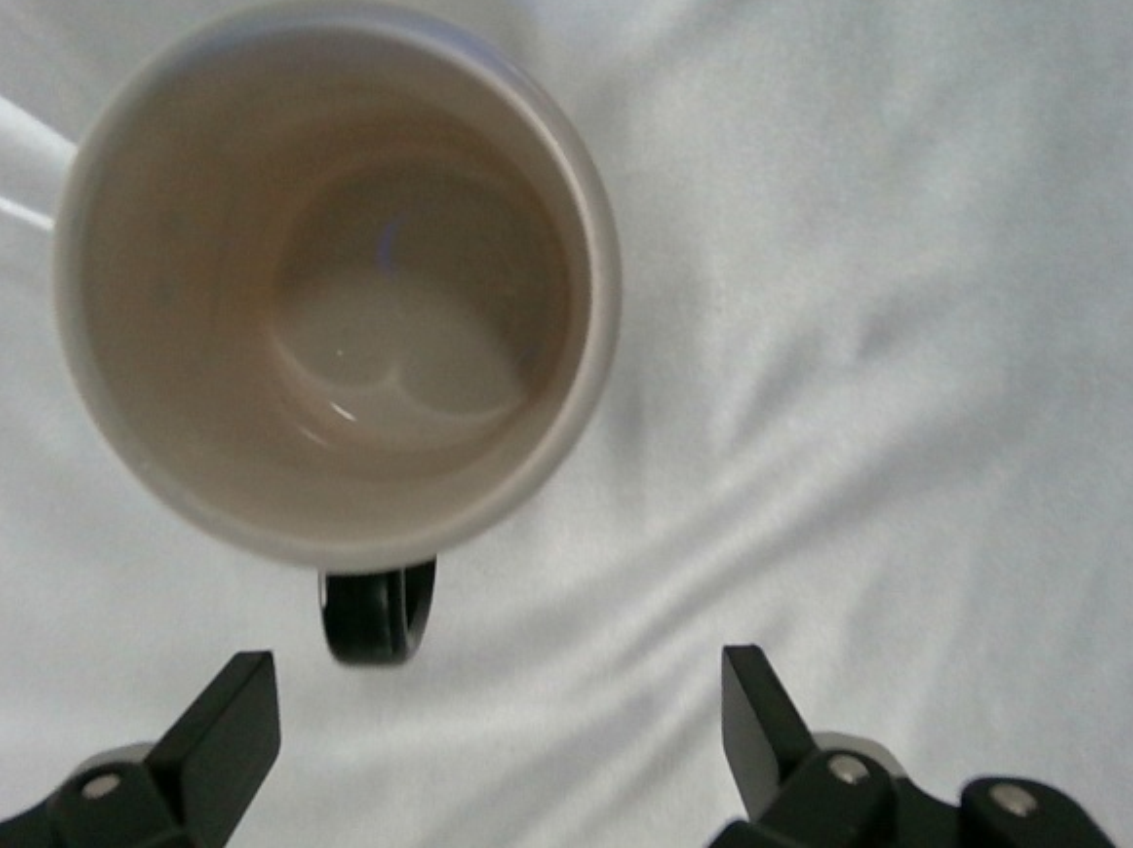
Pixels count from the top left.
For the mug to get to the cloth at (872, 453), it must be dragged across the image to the right.
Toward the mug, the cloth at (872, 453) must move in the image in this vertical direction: up.
